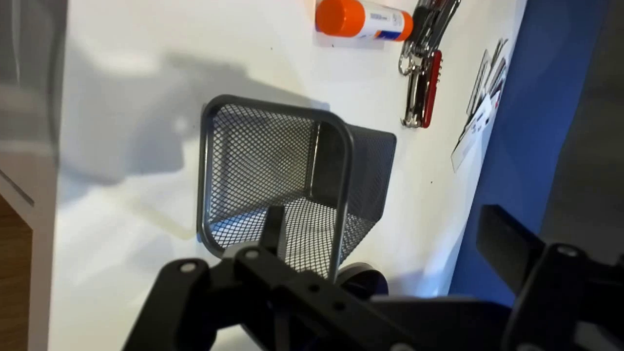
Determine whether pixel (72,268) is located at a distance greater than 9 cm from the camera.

Yep

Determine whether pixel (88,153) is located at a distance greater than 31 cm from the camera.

Nope

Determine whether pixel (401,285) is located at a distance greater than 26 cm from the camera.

Yep

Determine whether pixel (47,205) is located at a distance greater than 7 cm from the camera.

Yep

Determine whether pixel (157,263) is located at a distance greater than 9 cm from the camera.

Yep

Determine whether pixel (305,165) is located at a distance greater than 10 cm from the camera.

Yep

